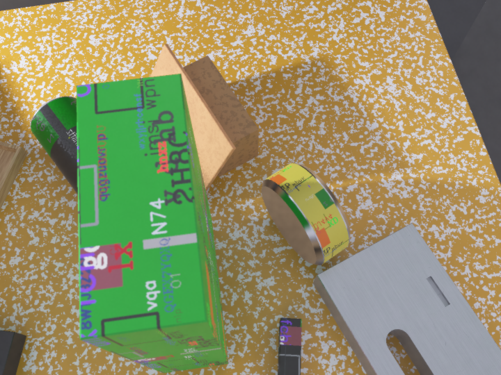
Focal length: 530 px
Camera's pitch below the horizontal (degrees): 67°
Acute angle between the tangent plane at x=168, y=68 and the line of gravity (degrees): 31°
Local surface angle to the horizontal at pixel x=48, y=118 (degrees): 17°
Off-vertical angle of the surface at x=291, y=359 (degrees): 90°
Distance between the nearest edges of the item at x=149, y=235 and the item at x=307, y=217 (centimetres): 5 cm
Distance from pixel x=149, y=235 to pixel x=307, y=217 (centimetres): 19 cm
